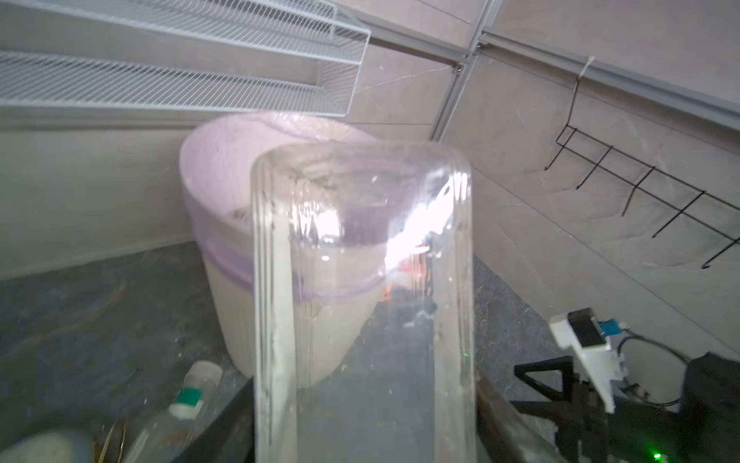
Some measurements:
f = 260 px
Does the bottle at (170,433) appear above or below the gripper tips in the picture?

The bottle at (170,433) appears below the gripper tips in the picture.

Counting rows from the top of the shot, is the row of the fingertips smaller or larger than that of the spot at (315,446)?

The row number is smaller for the fingertips.

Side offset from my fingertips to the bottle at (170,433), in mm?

The sideways correction needed to align the end effector with the bottle at (170,433) is 240 mm left.

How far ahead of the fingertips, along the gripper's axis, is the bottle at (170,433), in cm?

Moving straight along its axis, the tool tip reaches the level of the bottle at (170,433) after 11.4 cm.

